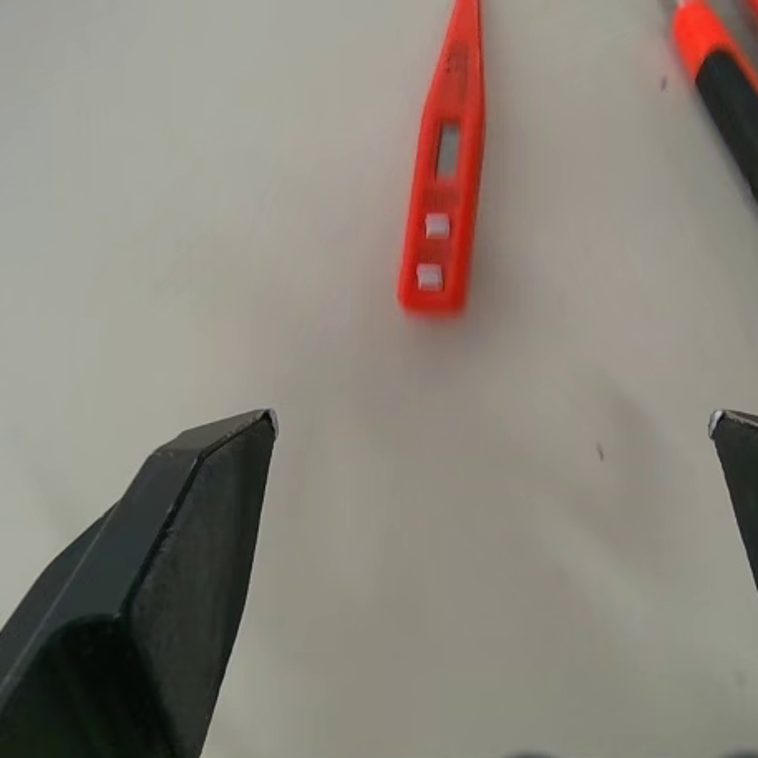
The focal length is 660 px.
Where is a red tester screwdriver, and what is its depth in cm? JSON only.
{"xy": [438, 244], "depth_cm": 16.1}
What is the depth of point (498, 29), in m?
0.188
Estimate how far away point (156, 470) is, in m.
0.073
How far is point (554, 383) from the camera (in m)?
0.162
